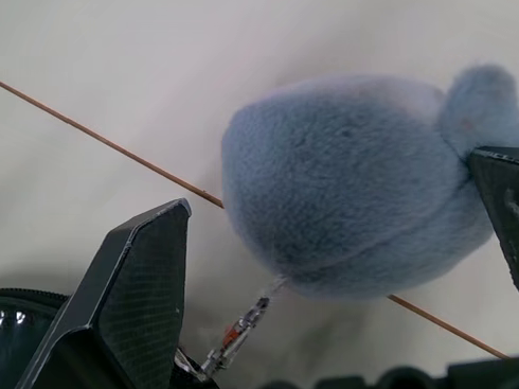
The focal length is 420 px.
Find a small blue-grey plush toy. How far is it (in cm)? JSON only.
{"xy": [356, 184], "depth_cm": 9.6}
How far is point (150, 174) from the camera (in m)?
0.179
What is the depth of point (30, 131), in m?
0.187
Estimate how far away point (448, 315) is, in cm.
15.8
